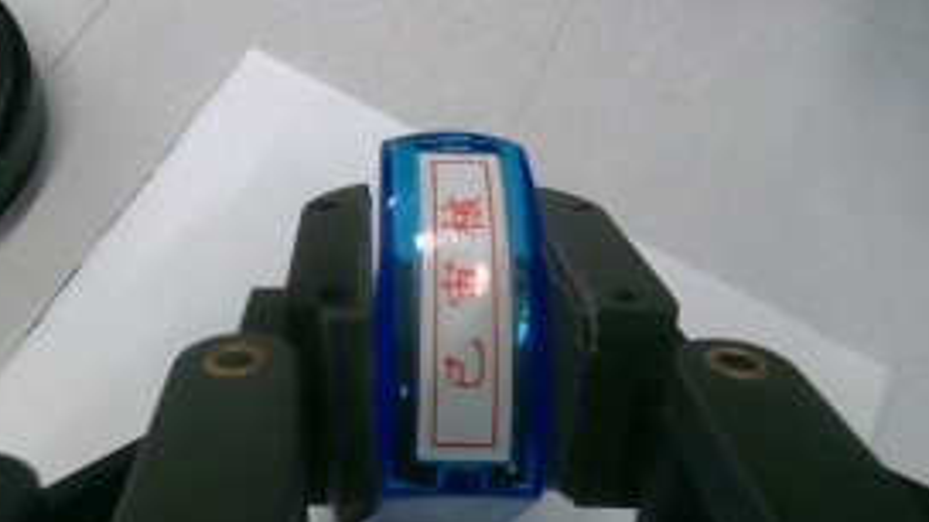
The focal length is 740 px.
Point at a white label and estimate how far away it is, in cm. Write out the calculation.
Location: (462, 407)
Endpoints: (464, 155), (464, 458)
Size in pixels = 458 − 155 = 303 px
True size ≈ 4.2 cm
Depth = focal length × true size ÷ size in pixels = 740 × 4.2 ÷ 303 = 10.3 cm
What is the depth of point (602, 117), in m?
0.166
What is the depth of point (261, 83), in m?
0.157
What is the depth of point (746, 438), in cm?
6.6
